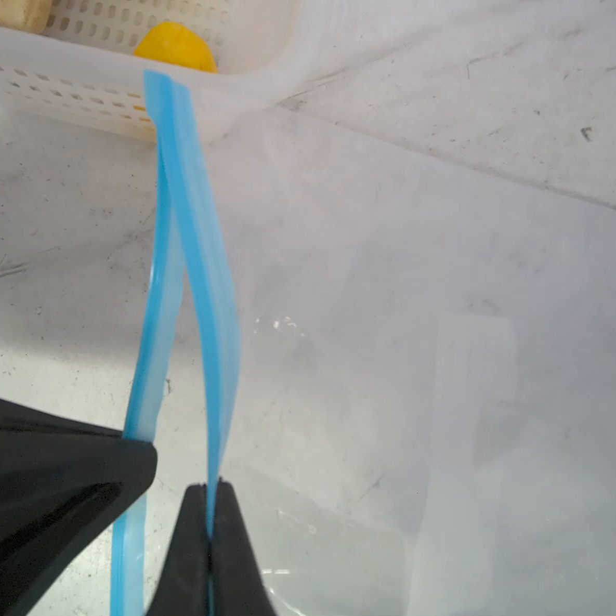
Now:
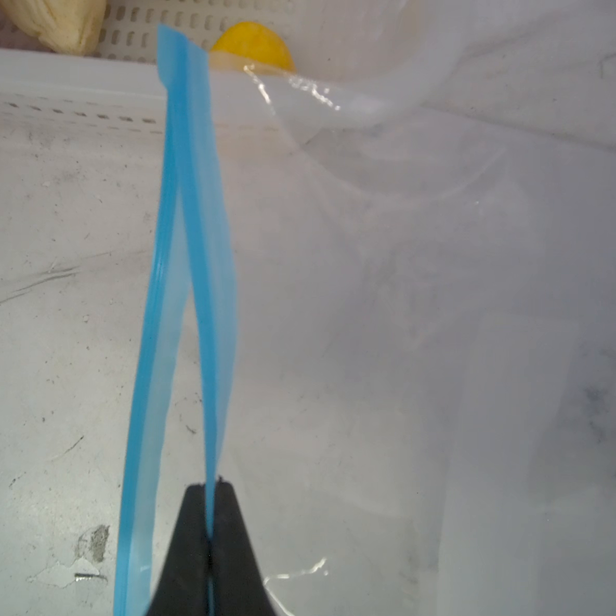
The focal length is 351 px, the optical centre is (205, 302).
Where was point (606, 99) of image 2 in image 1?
[473, 95]
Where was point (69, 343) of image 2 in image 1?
[24, 335]
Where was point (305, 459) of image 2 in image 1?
[251, 419]
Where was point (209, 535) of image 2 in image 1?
on the gripper
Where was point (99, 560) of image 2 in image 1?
hidden
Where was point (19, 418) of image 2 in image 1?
out of view
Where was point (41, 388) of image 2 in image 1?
out of view
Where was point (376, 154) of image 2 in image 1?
[294, 147]
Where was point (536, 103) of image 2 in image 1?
[421, 100]
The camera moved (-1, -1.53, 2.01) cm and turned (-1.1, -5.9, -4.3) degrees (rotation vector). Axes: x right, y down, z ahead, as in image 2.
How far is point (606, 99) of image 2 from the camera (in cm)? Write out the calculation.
Match in image 1: (473, 95)
Lens distortion: small, but non-square pixels can throw off triangulation
Depth by eye ≈ 20.6 cm
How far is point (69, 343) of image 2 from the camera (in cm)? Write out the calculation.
Match in image 1: (24, 335)
Lens distortion: small
With the camera's turn undone = (24, 335) rotated by (1.1, 5.9, 4.3) degrees = (66, 315)
Parallax in y = 315 - 343 = -28 px
Pixels from centre = 315 - 302 = 13 px
Depth = (focal length * move down - pixels from centre * move ahead) / parallax = (351 * (-1.53) - 13 * 2.01) / (-28) = (-537.03 - 26.13) / (-28) = -563.16 / (-28) = 20.1 cm
